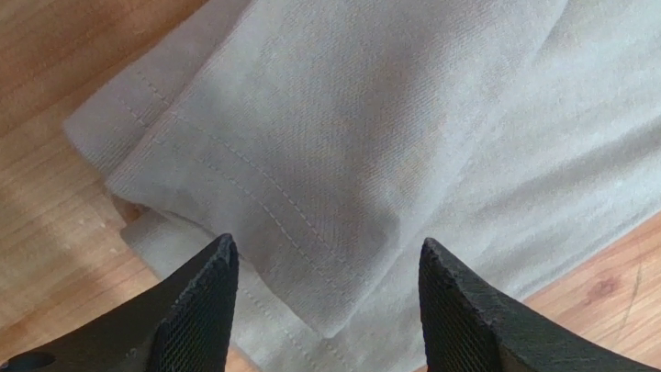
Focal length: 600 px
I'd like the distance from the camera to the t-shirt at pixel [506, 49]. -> about 15.2 cm
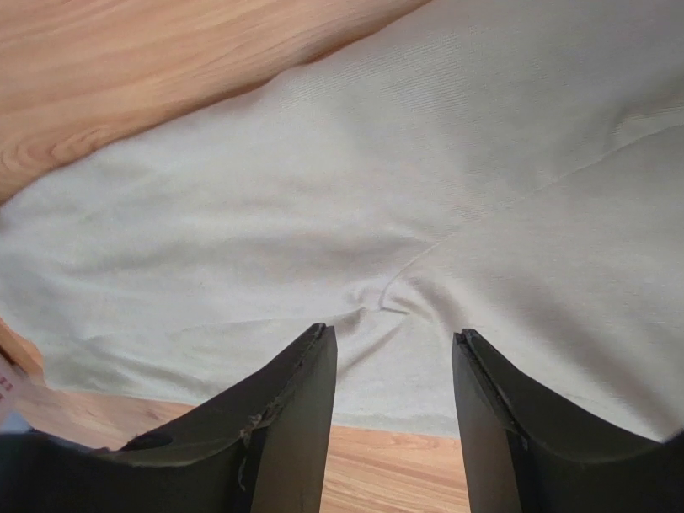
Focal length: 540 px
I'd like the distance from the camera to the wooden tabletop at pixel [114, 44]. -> about 24.4 cm
